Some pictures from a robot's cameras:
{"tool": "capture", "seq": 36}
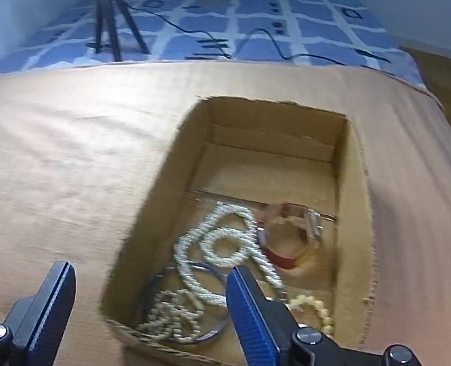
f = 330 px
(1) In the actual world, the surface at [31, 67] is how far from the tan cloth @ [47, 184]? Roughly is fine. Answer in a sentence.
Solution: Between the surface at [31, 67] and the tan cloth @ [47, 184], the distance is 42 cm.
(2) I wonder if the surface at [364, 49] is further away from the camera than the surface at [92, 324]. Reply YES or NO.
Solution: YES
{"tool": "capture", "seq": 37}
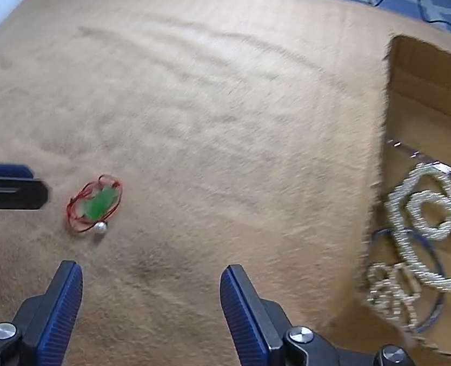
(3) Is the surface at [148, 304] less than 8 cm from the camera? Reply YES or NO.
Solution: NO
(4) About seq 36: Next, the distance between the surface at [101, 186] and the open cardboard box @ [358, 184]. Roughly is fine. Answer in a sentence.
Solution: The real-world distance between the surface at [101, 186] and the open cardboard box @ [358, 184] is approximately 27 cm.
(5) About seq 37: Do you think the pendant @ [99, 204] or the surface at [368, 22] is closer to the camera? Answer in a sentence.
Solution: Measured from the camera, the closer of the pendant @ [99, 204] and the surface at [368, 22] is the pendant @ [99, 204].
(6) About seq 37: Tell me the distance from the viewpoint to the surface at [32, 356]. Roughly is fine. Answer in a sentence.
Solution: Relative to the camera, the surface at [32, 356] sits at a depth of 6 cm.
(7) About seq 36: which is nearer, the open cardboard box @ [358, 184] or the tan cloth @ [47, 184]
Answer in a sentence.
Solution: From the camera's viewpoint, the closer of the open cardboard box @ [358, 184] and the tan cloth @ [47, 184] is the open cardboard box.
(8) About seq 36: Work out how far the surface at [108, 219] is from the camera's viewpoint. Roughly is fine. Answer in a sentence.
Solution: The camera sees the surface at [108, 219] at a depth of 32 cm.
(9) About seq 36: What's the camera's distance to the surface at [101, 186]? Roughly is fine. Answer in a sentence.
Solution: The estimated depth of the surface at [101, 186] from the camera is 35 cm.
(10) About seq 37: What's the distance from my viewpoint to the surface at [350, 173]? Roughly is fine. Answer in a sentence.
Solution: Seen from the camera, the surface at [350, 173] lies at a depth of 24 cm.
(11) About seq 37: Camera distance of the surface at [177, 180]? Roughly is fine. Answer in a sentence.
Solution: The camera is separated from the surface at [177, 180] by 24 cm.
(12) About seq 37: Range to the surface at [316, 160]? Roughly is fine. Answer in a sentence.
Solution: The distance from the camera to the surface at [316, 160] is 25 cm.
